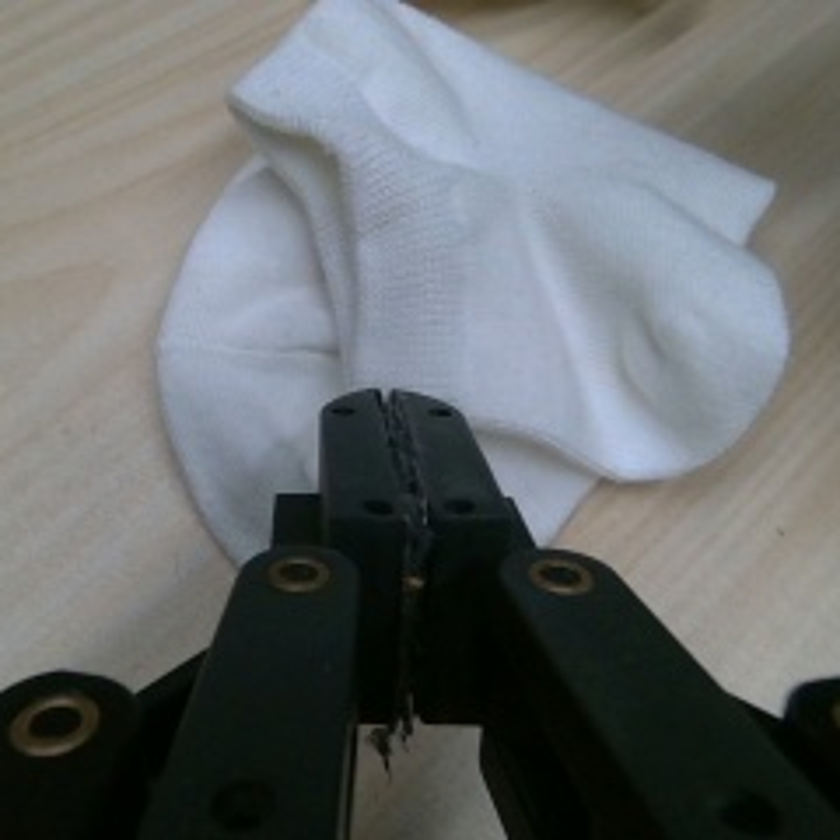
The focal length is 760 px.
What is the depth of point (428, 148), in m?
0.112
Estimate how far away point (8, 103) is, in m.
0.147
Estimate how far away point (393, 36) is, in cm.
11.9
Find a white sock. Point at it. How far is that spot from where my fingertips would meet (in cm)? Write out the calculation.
Where the fingertips would meet: pixel (387, 470), depth ≈ 11.4 cm
White sock: pixel (467, 246), depth ≈ 10.4 cm
Forward = object depth - fingertip depth = 10.4 - 11.4 = -1.0 cm
Right of the fingertips ≈ 1.0 cm
Down from the fingertips ≈ -3.1 cm
Total distance = √(forward² + right² + down²) = √((-1.0)² + 1.0² + (-3.1)²) = 3.4 cm
